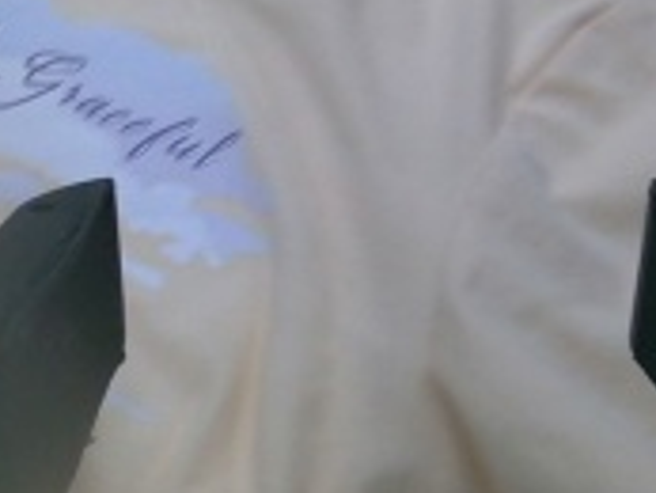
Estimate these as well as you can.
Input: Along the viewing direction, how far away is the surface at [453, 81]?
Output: 23.5 centimeters
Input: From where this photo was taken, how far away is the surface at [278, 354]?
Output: 18.1 centimeters
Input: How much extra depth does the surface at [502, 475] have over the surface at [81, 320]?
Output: 6.3 centimeters
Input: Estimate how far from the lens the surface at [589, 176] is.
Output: 21.3 centimeters
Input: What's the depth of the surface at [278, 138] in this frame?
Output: 22.6 centimeters
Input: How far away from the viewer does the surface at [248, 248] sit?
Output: 20.6 centimeters
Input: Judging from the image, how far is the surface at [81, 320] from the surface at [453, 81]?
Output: 17.1 centimeters
